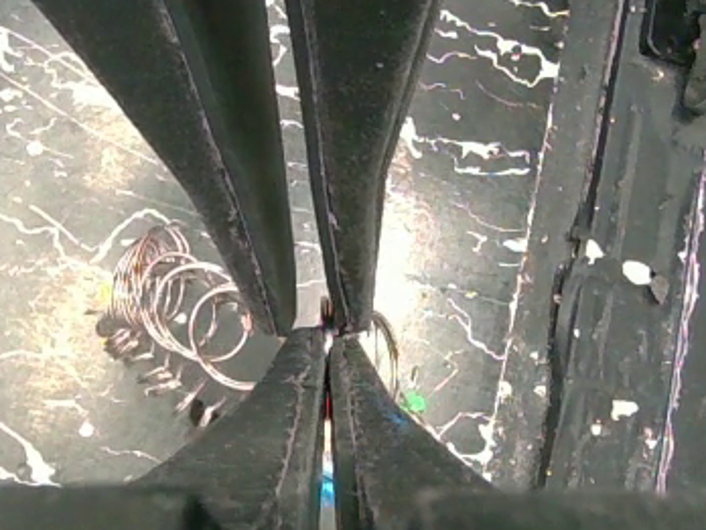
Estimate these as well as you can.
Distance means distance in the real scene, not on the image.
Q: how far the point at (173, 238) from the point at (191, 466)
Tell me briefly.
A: 31.6 cm or so.
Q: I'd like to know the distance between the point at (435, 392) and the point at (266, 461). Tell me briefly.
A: Looks like 33.2 cm.
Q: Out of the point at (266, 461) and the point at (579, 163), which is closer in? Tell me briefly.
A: the point at (266, 461)
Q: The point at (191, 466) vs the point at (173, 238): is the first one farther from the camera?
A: No
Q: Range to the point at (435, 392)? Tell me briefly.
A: I'd say 40.9 cm.
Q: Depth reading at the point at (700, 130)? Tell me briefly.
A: It's roughly 47.4 cm from the lens.
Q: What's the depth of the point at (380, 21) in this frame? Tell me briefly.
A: Its depth is about 9.0 cm.
